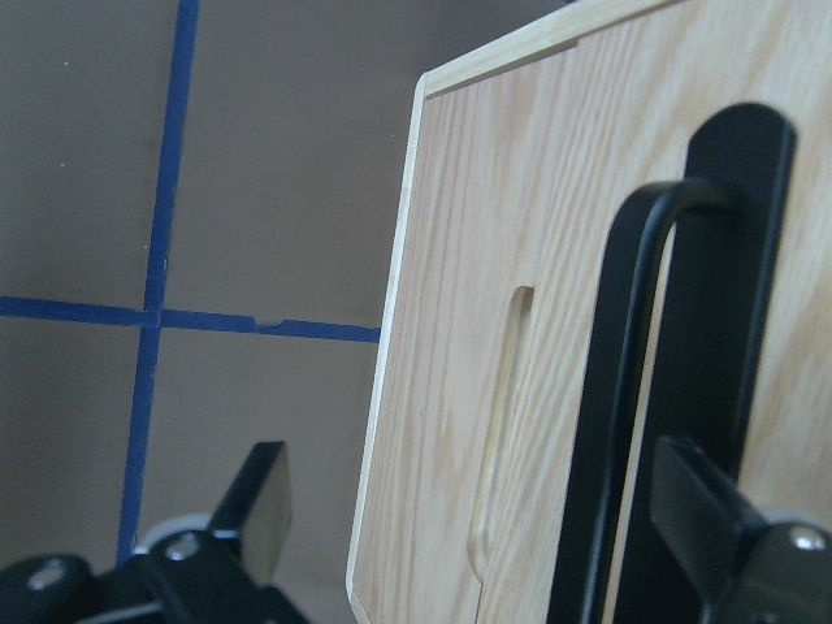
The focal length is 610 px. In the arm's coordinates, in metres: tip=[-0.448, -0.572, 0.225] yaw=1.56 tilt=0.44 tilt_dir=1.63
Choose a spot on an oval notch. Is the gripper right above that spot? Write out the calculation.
Oval notch: at (501, 429)
Where the gripper would land: (295, 318)
Offset right in the picture ≈ 0.051 m
Offset up in the picture ≈ -0.026 m
Picture right, in the arm's axes = (cos(yaw), sin(yaw)) = (cos(1.56), sin(1.56)) = (0.011, 1.000)
Picture up, in the arm's axes = (-sin(yaw), cos(yaw)) = (-1.000, 0.011)
Move = offset right · picture right + offset up · picture up = 0.051 · (0.011, 1.000) + (-0.026) · (-1.000, 0.011) = (0.027, 0.051) m
Target = tip + move = (-0.448, -0.572) + (0.027, 0.051) = (-0.421, -0.521) m
Length of the move = √(0.027² + 0.051²) = 0.058 m
Lined up (within 0.02 m)? 0.058 ≥ 0.02, so no
